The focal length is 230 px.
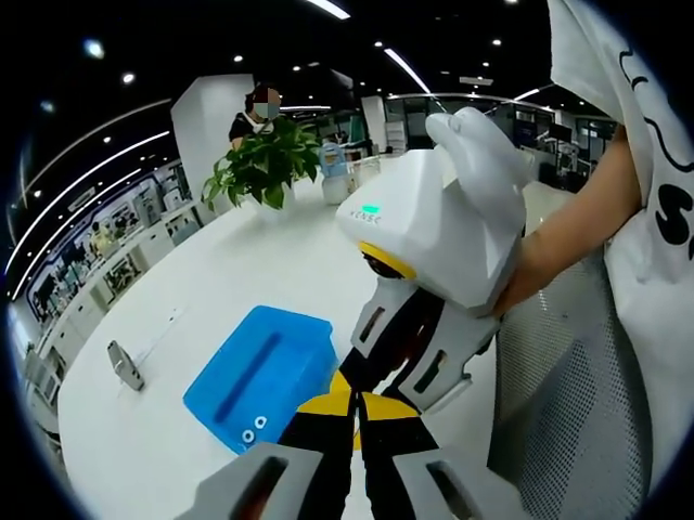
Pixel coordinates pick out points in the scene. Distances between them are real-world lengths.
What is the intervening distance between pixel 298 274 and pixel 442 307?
350 mm

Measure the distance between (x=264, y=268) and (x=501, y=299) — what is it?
0.466m

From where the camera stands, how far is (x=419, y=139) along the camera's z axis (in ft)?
15.920

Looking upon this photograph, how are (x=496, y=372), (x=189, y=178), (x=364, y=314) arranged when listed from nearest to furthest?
(x=364, y=314)
(x=496, y=372)
(x=189, y=178)

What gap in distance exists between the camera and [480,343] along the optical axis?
0.323ft

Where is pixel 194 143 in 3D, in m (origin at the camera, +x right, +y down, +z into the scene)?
(-2.108, -1.733, 1.972)

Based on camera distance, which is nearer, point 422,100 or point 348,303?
point 348,303

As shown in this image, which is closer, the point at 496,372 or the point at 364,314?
the point at 364,314

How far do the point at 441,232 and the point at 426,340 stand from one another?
0.235 feet

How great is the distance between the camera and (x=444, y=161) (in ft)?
0.246

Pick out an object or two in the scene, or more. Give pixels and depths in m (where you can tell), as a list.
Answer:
- white table [164,433]
- blue container [259,374]: 0.255 m

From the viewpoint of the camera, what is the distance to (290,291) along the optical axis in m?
0.387

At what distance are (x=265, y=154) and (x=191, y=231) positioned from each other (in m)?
3.182

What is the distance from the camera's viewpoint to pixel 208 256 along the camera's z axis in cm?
59.8

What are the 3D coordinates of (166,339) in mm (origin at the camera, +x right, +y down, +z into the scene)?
(-387, 122, 326)

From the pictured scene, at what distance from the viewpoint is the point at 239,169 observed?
20.68 inches

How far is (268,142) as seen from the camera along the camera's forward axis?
0.518 meters

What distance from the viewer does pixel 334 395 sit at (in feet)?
0.328
